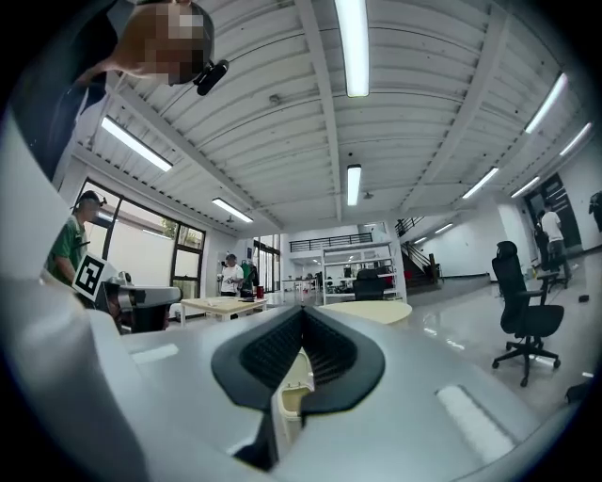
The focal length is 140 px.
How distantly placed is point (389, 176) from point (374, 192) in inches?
23.95

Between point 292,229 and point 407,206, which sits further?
point 292,229

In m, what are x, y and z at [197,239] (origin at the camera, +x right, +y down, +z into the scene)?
(-3.298, 0.060, 3.738)

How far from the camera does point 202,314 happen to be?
10.663ft

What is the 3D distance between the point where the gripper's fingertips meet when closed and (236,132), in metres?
2.193

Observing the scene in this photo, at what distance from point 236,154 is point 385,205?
384.4 centimetres

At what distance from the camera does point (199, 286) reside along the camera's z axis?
361.5 centimetres

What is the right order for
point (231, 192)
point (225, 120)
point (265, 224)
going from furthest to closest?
point (265, 224), point (231, 192), point (225, 120)

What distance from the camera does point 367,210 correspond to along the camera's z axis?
400.7 cm

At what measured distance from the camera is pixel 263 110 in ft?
4.215

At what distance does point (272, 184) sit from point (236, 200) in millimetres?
1086

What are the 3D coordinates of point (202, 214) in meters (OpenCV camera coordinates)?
(-3.001, -0.691, 3.623)

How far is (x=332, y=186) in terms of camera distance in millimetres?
2866

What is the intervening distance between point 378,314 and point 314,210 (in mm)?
3234

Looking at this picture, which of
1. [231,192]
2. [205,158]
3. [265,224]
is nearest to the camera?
[205,158]

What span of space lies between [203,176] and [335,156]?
2364mm

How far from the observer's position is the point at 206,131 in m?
1.384

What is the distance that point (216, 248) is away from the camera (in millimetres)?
4220

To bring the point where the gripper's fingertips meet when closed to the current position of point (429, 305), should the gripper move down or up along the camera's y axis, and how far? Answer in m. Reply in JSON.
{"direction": "down", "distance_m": 1.774}

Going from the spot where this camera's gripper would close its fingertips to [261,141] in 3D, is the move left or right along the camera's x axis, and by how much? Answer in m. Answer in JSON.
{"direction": "left", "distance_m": 0.590}

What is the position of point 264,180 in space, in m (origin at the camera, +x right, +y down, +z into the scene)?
(-0.760, -1.093, 2.540)

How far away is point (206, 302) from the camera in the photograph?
65.09 inches

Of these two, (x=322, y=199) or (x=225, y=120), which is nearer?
(x=225, y=120)

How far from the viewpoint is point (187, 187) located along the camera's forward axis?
95.54 inches

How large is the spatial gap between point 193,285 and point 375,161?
5.457 meters

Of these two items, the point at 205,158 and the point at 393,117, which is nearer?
the point at 393,117

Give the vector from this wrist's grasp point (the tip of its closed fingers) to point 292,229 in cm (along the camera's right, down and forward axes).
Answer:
(-41.4, -33.4, 459.2)
